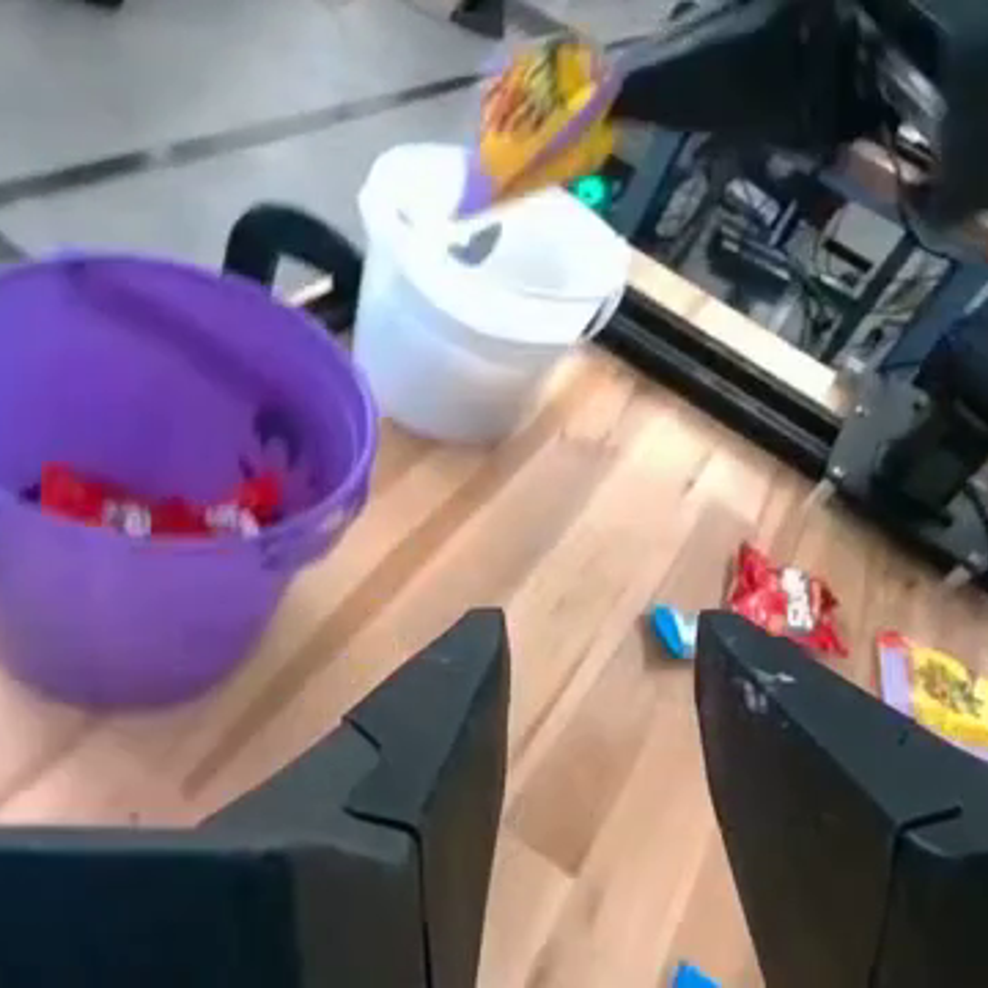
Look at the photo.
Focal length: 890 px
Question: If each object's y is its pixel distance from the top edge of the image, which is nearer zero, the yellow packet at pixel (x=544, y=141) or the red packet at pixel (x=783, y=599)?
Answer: the yellow packet

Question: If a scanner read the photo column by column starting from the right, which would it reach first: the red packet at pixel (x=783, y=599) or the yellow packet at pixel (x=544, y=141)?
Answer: the red packet

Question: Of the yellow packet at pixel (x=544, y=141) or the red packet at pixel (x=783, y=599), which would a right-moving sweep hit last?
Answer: the red packet

